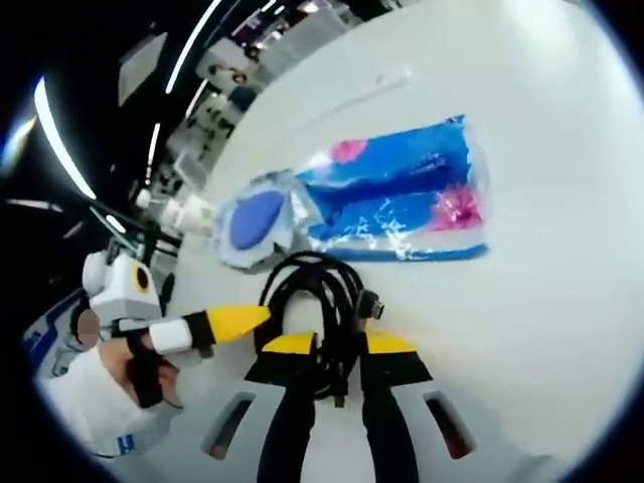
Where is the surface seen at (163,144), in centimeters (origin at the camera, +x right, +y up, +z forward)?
(-370.5, 199.2, 321.0)

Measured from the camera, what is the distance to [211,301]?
276 millimetres

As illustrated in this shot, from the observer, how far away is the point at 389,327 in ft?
0.374

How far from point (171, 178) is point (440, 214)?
17.275ft

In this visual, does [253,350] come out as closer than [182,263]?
Yes

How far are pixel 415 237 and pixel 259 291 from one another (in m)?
0.161

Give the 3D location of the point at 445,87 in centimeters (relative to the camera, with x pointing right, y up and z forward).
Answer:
(11.0, 14.7, 15.0)

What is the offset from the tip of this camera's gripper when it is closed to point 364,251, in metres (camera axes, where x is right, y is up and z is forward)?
(0.009, 0.045, 0.012)

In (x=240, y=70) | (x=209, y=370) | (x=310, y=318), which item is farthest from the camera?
(x=240, y=70)

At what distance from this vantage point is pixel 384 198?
0.450 feet

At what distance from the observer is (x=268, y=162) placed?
0.322 metres

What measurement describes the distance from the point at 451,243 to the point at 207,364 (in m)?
0.331

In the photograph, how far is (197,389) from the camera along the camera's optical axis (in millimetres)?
228

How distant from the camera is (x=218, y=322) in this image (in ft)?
0.426

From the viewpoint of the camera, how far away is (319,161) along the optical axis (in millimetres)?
178

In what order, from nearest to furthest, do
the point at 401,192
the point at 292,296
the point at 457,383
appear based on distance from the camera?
the point at 457,383
the point at 401,192
the point at 292,296

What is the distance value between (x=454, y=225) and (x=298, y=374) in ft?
0.353

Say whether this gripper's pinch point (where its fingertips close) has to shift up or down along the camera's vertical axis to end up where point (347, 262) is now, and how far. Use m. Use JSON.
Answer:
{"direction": "up", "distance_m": 0.037}

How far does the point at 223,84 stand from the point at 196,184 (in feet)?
8.507

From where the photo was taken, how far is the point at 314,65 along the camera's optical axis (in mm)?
461

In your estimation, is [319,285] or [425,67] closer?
[319,285]

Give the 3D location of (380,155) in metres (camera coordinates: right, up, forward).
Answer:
(0.037, 0.063, 0.156)

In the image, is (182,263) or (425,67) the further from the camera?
(182,263)

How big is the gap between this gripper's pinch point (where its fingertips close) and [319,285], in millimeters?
34

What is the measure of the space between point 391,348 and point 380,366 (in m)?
0.015

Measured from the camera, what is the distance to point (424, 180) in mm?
116

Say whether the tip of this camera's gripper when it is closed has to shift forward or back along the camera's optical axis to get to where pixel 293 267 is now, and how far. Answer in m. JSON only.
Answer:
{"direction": "forward", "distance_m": 0.054}
